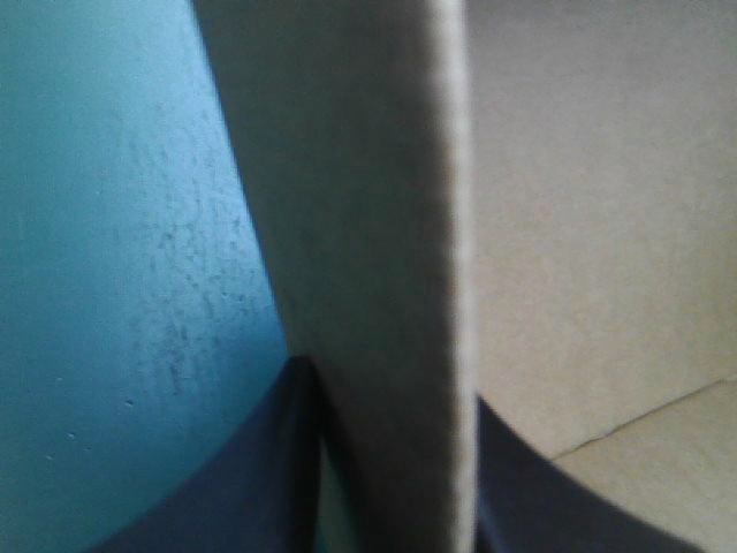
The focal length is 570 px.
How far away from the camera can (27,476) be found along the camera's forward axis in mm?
289

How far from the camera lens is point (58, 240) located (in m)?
0.325

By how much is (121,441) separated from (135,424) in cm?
1.0

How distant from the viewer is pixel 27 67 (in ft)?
1.143

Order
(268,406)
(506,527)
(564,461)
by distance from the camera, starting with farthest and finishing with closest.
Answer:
(564,461) > (268,406) > (506,527)

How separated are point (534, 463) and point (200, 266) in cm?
29.3

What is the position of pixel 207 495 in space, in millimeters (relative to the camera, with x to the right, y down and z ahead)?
(-19, 31, 71)

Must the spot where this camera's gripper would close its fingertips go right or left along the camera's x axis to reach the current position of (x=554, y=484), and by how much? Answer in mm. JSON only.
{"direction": "right", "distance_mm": 22}

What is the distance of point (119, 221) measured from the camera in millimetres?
337

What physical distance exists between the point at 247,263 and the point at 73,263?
9.6 centimetres

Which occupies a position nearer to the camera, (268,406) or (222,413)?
(268,406)

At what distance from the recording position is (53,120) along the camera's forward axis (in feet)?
1.128

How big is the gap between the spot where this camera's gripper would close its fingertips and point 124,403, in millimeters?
238

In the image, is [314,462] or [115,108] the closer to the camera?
[314,462]

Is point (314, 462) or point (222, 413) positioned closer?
point (314, 462)

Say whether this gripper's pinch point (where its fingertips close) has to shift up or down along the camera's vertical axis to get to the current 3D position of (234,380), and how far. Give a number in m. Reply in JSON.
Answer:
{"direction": "down", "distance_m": 0.045}

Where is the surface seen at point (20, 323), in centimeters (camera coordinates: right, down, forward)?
(-18.4, 4.0, 30.8)

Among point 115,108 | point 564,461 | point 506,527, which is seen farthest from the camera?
point 115,108

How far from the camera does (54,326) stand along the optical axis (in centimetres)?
31.2

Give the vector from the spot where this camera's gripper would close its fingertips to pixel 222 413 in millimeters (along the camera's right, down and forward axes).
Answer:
(-81, 62, 203)

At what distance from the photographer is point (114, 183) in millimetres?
343

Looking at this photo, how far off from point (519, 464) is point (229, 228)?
0.300 m

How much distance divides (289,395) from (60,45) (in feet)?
1.145

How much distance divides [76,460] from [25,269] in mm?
107

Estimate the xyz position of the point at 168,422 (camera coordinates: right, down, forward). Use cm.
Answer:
(-10.7, 9.6, 31.4)

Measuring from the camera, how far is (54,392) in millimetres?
303

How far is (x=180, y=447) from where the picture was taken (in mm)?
312
